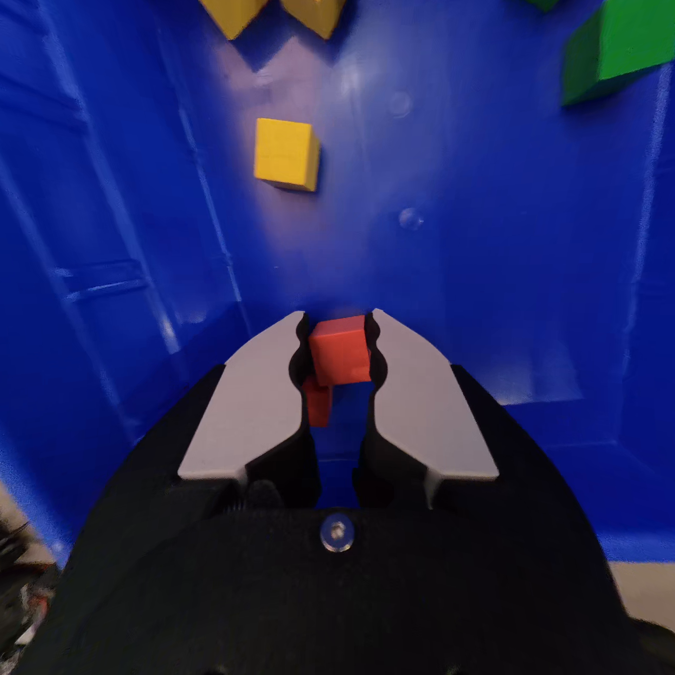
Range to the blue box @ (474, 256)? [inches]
5.1 in.
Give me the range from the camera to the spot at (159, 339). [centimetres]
10.1 cm.
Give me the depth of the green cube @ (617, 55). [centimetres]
8.6 cm.
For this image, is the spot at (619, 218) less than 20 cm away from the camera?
Yep.
